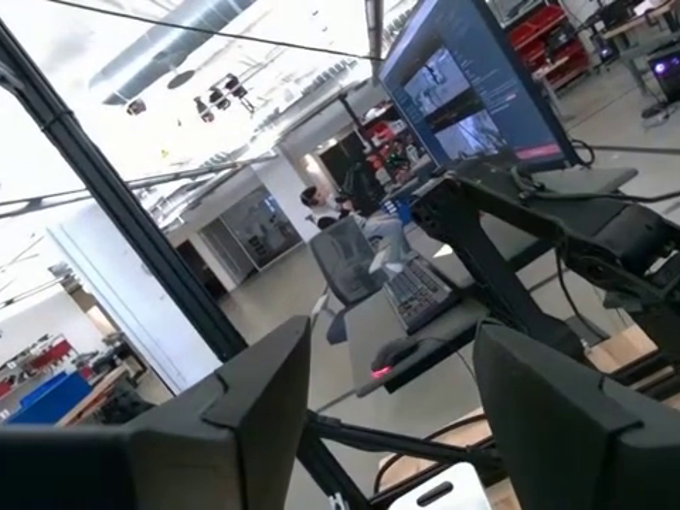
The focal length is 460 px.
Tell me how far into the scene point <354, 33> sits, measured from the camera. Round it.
roughly 482 centimeters
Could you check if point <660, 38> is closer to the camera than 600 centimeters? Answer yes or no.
yes
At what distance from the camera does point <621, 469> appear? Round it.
roughly 6 centimeters
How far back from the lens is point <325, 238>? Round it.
roughly 348 centimeters
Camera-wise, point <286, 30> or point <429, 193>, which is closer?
point <429, 193>
